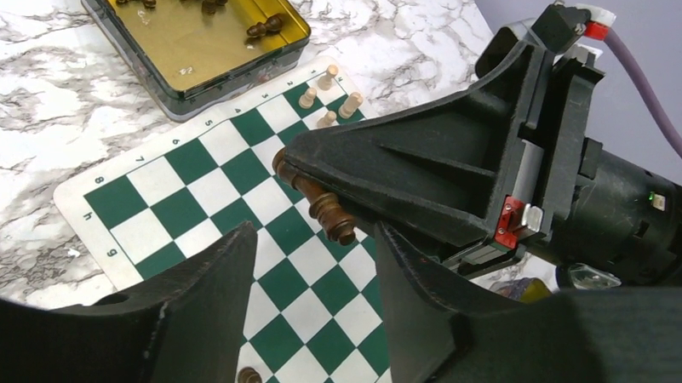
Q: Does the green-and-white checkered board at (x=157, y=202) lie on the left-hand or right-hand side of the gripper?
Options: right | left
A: left
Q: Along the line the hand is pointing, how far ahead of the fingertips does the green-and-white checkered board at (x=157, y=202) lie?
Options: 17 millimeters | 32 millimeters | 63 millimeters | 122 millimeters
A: 122 millimeters
